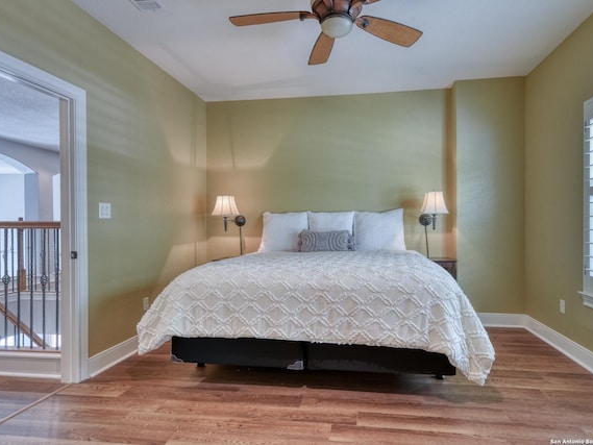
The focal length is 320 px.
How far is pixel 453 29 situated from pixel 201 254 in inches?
135

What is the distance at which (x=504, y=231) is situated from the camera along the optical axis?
132 inches

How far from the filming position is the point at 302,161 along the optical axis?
3935mm

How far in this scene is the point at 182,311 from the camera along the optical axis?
6.81 ft

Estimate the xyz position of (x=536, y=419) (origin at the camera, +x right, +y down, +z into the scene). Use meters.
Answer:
(1.31, 1.08, 1.72)

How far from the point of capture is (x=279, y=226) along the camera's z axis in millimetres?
3656

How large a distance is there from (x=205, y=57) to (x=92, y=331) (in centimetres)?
248

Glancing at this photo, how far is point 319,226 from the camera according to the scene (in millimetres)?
3583

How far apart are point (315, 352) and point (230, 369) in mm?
793

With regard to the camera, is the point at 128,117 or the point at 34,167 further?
the point at 34,167

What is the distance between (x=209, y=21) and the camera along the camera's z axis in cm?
244

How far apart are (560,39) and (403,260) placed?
2.26 m

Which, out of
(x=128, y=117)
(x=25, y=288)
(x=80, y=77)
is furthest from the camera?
(x=25, y=288)

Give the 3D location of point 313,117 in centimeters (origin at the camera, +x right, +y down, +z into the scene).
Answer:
(21, -127, 390)

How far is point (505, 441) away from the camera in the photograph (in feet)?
5.11

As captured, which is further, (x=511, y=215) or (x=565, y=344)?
(x=511, y=215)

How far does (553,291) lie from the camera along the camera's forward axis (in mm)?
2782

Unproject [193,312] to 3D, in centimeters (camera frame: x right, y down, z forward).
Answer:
(-65, 57, 207)

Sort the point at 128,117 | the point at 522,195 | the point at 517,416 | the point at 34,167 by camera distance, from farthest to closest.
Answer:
the point at 34,167 → the point at 522,195 → the point at 128,117 → the point at 517,416

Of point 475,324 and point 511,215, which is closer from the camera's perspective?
point 475,324

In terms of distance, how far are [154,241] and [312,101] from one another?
2381mm

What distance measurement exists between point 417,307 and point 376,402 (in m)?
0.64

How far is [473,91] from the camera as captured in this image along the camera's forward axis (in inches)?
133
